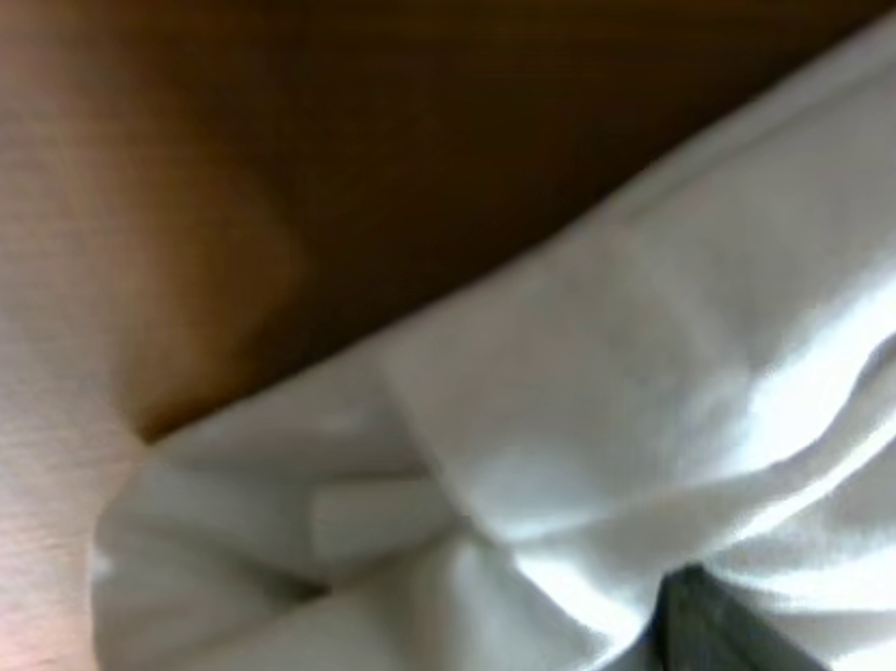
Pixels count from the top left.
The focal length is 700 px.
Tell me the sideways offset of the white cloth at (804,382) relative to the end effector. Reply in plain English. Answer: For the fingers to line up with the white cloth at (804,382), the hand should shift 3.7 centimeters to the right.
